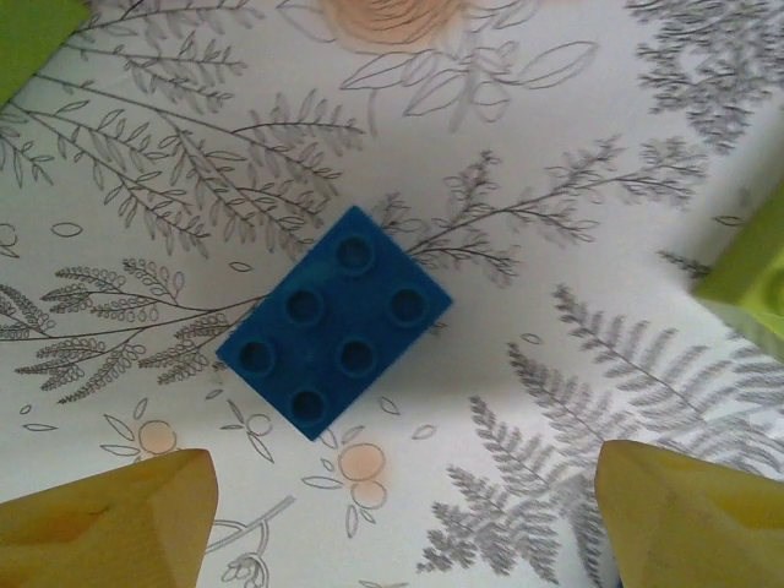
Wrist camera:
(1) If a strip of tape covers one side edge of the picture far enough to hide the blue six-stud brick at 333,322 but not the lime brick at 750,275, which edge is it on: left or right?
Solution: left
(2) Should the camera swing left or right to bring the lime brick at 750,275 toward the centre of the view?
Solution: right
